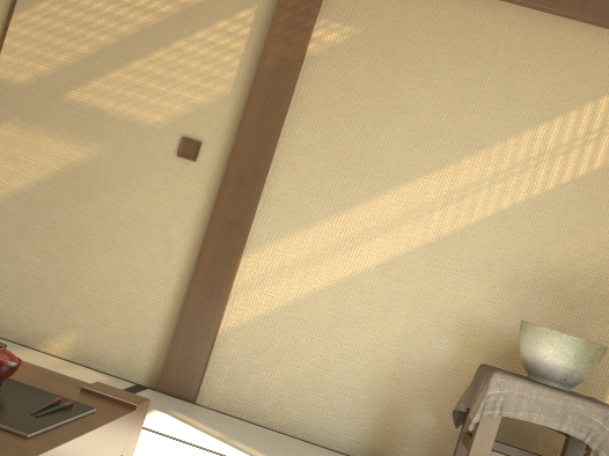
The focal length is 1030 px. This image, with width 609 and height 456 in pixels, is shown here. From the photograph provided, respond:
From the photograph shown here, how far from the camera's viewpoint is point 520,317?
4.77 m

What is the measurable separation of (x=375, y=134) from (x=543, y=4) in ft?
3.14

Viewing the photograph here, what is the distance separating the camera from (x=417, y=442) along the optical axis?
476 cm

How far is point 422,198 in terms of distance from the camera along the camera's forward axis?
15.9 feet

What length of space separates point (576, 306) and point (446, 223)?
0.69 metres

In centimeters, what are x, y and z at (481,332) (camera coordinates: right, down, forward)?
(81, 48, 478)

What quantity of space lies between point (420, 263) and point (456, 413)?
2.32ft

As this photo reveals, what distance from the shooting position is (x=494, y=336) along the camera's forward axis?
4771 mm

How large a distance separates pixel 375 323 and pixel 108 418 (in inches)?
116

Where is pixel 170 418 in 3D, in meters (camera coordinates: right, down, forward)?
(-0.55, 0.78, 4.17)

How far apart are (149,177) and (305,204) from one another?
0.76m

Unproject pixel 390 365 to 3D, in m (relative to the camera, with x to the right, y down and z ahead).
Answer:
(0.40, 0.64, 4.79)

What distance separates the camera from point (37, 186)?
4.97 m

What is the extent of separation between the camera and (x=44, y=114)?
5.00 meters

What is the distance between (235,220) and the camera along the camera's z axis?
4813 millimetres

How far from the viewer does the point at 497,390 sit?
4.10 metres

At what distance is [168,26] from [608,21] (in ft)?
6.70

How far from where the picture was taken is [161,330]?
16.0ft
